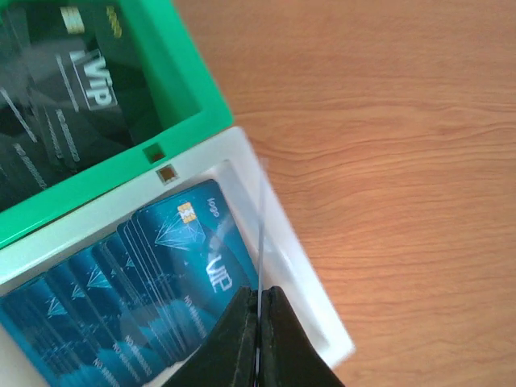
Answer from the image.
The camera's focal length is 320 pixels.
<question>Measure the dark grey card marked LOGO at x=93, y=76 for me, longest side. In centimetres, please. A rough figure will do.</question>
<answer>3 centimetres</answer>
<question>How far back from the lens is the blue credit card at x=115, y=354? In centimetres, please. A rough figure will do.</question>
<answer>18 centimetres</answer>
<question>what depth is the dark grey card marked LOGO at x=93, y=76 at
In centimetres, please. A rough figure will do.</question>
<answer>17 centimetres</answer>
